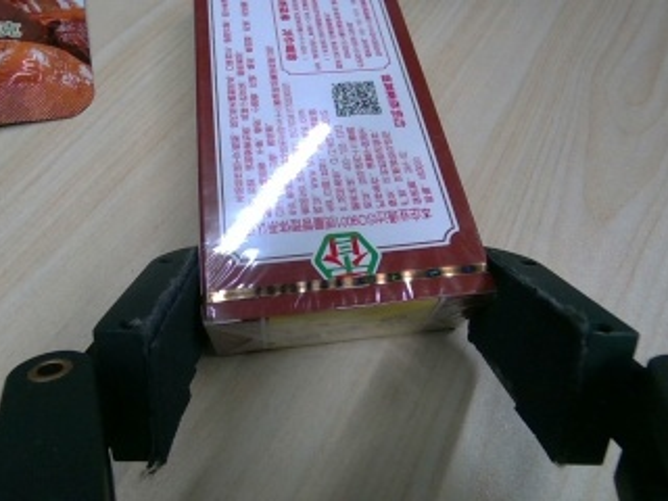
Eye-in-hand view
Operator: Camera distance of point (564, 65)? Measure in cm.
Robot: 16.2
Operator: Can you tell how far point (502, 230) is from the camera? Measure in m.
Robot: 0.129
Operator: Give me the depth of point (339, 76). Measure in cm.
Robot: 11.7
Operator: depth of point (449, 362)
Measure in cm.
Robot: 11.1
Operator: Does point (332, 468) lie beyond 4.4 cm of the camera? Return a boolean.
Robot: true
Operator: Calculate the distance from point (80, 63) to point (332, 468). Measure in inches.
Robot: 5.5
